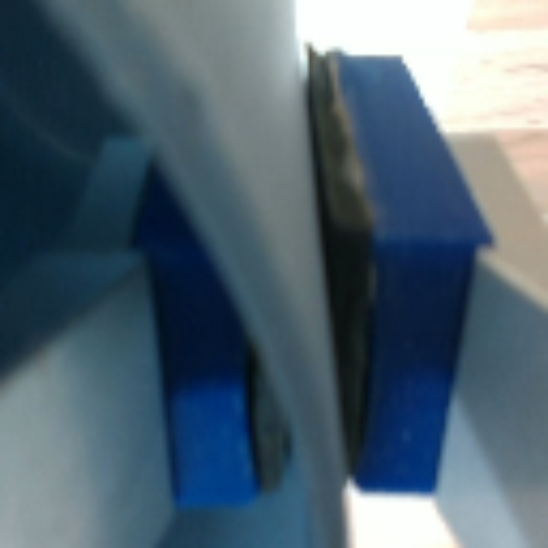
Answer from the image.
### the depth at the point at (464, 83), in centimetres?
That's 39.1 cm.

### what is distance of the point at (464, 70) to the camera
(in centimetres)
I'd say 38.6 cm.

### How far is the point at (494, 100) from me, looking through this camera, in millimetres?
It's about 389 mm away.

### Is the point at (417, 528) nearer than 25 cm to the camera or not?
No

